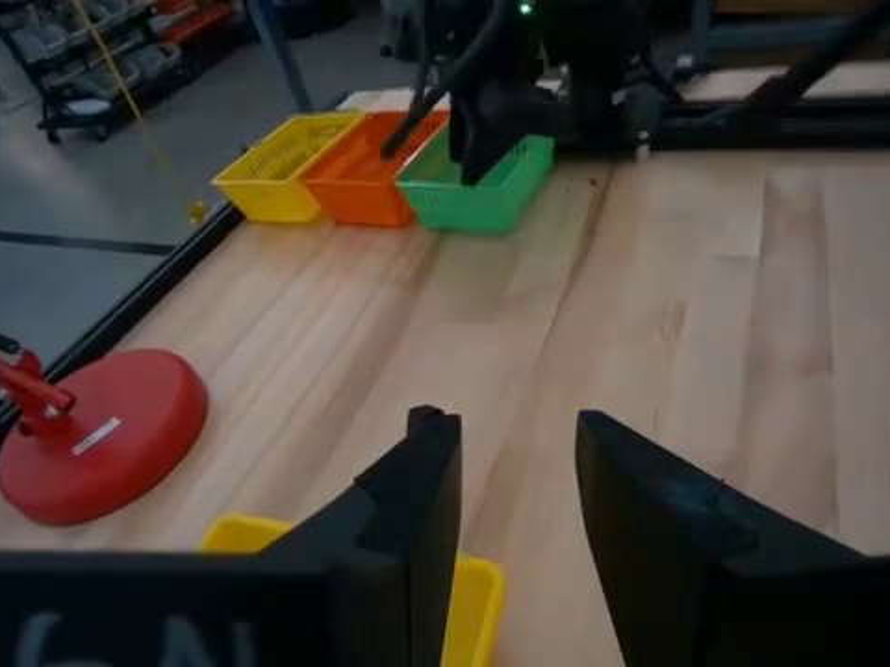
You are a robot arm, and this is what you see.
Tell me how far the end effector's fingertips are from the green basket at pixel (473, 182). In centimetres, please. Roughly is fine. Say it as you would aloud. -> Thirty-nine centimetres.
